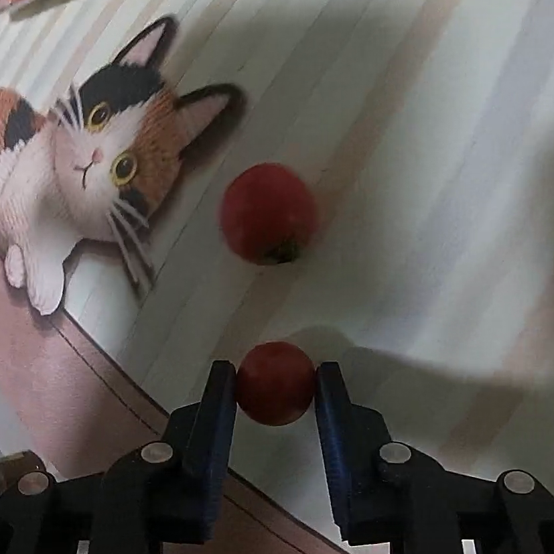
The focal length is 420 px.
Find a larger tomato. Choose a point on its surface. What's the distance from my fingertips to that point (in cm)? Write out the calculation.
Where the fingertips would meet: at (277, 383), depth ≈ 12.9 cm
Larger tomato: at (267, 208), depth ≈ 12.2 cm
Ahead = object depth − fingertip depth = 12.2 − 12.9 = -0.7 cm
Right of the fingertips ≈ -0.3 cm
Down from the fingertips ≈ -5.5 cm
Straight-line distance = √(ahead² + right² + down²) = √((-0.7)² + (-0.3)² + (-5.5)²) = 5.6 cm
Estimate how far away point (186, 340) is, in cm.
15.5
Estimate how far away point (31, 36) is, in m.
0.23
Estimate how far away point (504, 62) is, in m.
0.12
